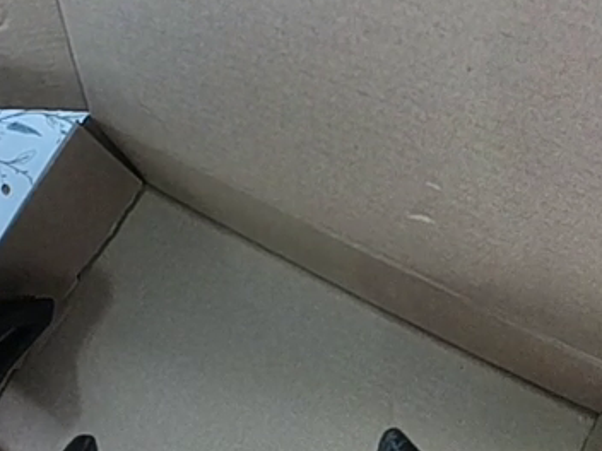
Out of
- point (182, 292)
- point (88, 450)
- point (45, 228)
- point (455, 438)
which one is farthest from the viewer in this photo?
point (182, 292)

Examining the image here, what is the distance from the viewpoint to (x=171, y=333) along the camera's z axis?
26.3 centimetres

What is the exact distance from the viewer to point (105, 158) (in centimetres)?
25.9

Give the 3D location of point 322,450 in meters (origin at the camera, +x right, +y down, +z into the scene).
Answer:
(0.011, 0.095, 0.235)

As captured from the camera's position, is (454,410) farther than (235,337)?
No

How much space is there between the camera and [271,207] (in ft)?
0.723

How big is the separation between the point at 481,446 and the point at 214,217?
0.519ft

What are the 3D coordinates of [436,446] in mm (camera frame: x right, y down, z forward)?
(58, 92, 228)

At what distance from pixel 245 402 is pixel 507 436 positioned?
0.113 m

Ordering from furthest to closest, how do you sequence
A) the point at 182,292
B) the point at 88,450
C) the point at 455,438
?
the point at 182,292 → the point at 455,438 → the point at 88,450

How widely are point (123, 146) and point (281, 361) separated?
4.65 inches

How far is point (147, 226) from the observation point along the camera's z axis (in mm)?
284

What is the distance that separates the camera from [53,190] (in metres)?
0.243

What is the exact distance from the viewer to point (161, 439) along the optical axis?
246 millimetres

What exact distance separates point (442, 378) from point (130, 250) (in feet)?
0.522

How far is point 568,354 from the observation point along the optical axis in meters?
0.194

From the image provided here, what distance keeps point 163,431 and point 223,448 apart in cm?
2.9

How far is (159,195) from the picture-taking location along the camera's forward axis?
287 millimetres

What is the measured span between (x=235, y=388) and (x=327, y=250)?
0.077 m

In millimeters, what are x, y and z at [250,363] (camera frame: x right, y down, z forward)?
(-21, 61, 253)

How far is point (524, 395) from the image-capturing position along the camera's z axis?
0.228 m

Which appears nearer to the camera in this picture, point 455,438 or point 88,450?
point 88,450

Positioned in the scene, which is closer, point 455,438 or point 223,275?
point 455,438
